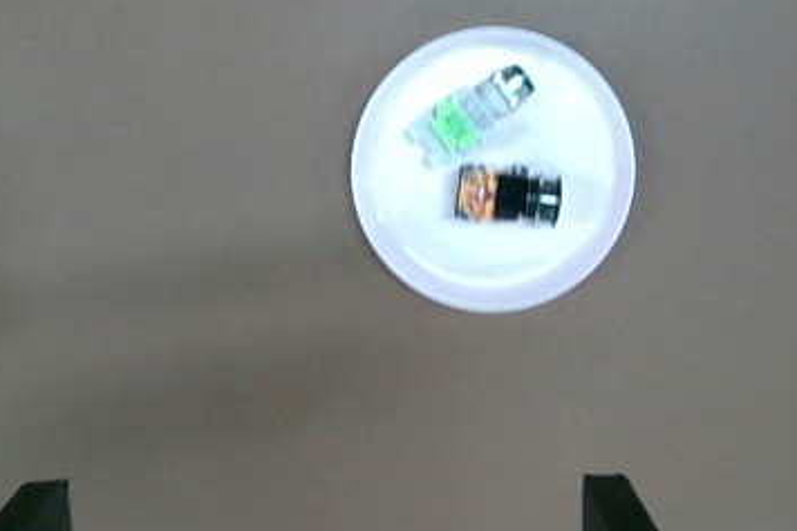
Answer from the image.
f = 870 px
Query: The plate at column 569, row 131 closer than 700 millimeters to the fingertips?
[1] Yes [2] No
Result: 1
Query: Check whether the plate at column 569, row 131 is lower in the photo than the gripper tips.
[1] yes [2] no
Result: 2
